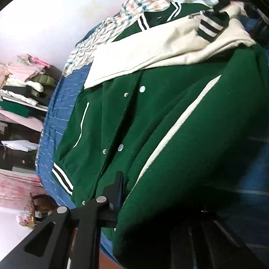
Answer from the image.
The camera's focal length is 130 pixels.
- How far does the checked cloth located at (108,30) lie from the point of view of this shot?
- 0.612 meters.
- How far does the spot at (36,105) lie from the point of view of this shot?
- 1.400 meters.
- i need the depth for the cream sleeve located at (161,51)
- 0.236 meters.
- What distance is the spot at (116,53) from the camera at?
- 0.368 meters.
- What's the depth to the spot at (87,138)?
- 0.311 meters.
